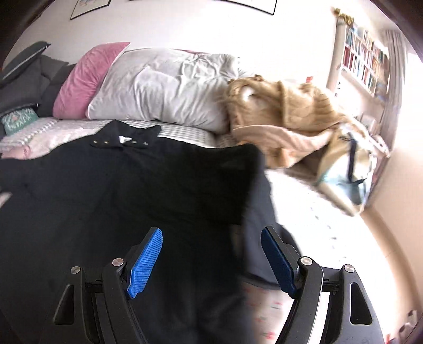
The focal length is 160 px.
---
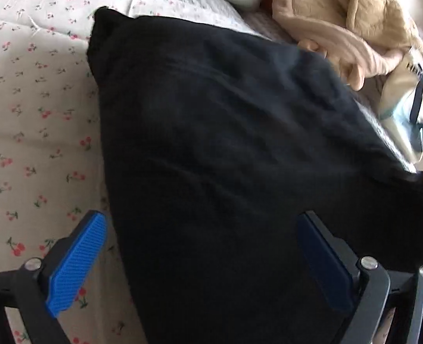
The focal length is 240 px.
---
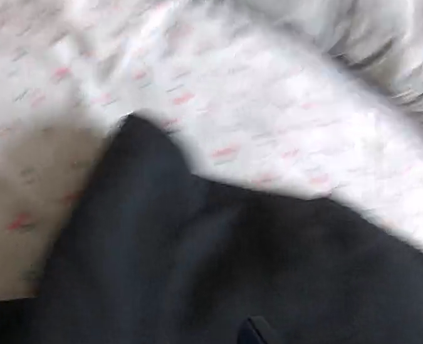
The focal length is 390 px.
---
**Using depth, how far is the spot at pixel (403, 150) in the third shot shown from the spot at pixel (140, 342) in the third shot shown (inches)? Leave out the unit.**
19.2

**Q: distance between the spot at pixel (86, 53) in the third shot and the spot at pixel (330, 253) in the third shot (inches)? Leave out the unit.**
10.2

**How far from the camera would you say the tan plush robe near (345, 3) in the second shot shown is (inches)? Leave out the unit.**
22.3

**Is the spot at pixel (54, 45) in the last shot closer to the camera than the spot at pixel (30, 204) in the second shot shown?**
no

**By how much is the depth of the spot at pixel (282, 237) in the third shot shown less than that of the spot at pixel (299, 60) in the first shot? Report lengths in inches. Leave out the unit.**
27.1

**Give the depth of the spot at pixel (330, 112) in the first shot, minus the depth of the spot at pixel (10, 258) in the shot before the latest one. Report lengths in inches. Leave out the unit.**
17.0

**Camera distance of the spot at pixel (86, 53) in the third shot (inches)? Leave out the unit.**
12.8

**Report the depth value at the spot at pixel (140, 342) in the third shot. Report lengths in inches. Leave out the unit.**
6.2

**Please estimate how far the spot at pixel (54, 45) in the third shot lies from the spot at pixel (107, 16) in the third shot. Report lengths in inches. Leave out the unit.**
2.7

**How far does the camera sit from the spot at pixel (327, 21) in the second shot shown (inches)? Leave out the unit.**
24.5

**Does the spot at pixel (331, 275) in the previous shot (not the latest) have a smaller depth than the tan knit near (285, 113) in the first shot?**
yes

